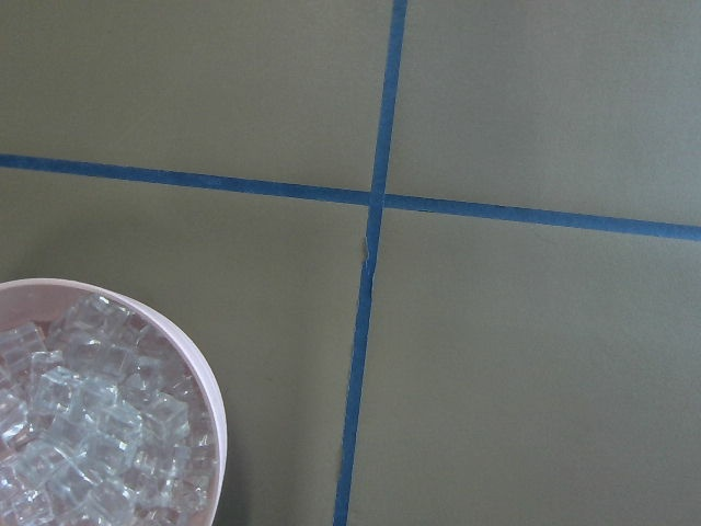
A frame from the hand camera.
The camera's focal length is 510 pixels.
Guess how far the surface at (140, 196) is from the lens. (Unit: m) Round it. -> Close to 0.38 meters.
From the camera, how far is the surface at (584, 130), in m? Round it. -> It's roughly 0.36 meters from the lens.
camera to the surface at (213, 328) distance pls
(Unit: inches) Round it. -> It's about 15 inches away.
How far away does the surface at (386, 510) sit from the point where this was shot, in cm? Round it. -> About 37 centimeters from the camera.
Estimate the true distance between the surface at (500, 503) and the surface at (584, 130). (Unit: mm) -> Looks like 274 millimeters.
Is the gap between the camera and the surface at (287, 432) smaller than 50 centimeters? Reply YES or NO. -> YES
